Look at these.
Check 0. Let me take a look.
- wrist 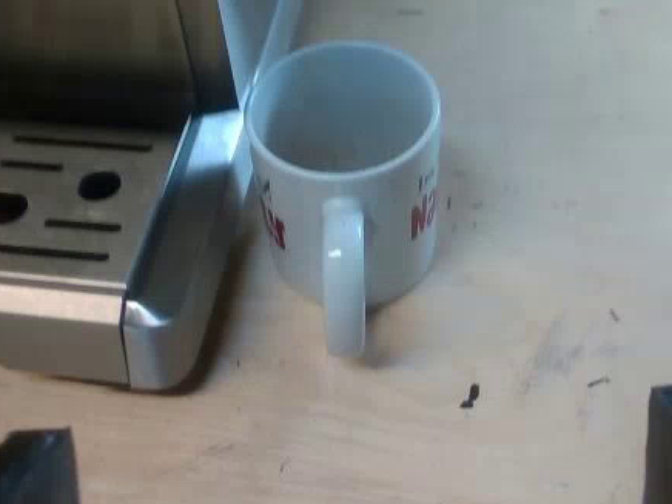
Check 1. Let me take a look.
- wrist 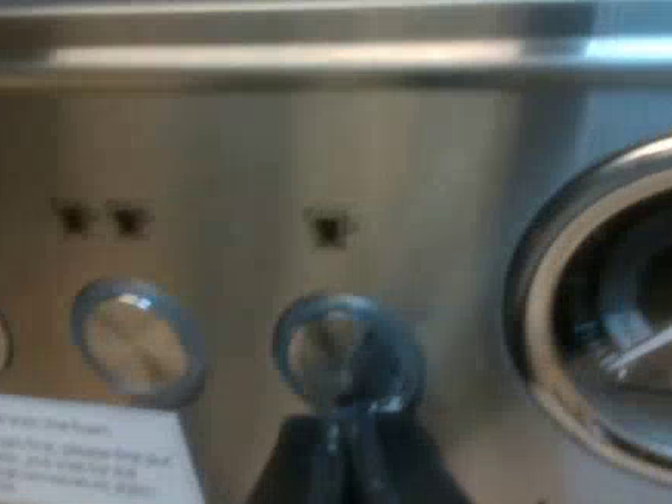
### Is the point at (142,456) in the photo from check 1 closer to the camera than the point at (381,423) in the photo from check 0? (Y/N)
Y

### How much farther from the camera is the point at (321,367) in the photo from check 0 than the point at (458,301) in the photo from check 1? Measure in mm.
312 mm

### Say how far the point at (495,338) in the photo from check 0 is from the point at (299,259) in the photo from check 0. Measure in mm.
about 96 mm

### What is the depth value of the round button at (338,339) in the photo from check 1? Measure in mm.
about 118 mm

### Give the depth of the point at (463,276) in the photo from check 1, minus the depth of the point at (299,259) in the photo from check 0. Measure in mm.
-310 mm

